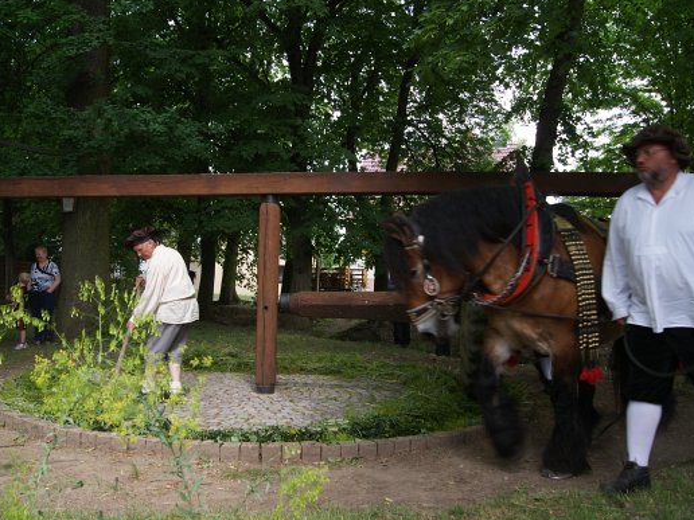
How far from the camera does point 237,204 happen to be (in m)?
14.5

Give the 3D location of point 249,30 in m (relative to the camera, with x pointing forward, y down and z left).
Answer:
(16.12, -5.00, 2.12)

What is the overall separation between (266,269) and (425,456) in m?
2.74

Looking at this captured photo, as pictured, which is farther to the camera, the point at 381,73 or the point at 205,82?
the point at 381,73

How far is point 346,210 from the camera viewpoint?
50.9ft

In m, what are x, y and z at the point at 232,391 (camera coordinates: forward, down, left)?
(8.01, 1.43, 1.24)

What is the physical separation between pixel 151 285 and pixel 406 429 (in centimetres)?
279

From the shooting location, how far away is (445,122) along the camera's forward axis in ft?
64.1

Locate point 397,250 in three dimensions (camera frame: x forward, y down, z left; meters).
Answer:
(4.81, -0.06, -0.33)

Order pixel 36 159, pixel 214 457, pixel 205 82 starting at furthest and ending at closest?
pixel 205 82 > pixel 36 159 > pixel 214 457

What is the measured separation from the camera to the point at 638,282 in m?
4.65

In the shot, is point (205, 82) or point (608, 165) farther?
point (608, 165)

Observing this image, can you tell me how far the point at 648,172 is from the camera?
15.2 feet

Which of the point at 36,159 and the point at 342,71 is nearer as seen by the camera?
the point at 36,159

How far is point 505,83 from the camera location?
13516 millimetres

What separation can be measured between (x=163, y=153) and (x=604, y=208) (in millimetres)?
12163

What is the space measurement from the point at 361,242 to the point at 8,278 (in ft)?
27.9

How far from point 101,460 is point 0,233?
55.4 ft

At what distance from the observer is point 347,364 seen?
9.84 metres

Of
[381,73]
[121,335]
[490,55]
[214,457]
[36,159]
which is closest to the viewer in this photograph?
[121,335]

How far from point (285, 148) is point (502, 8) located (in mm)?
6961

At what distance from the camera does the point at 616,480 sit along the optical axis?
451 cm

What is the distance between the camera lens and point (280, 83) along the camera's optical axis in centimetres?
1614
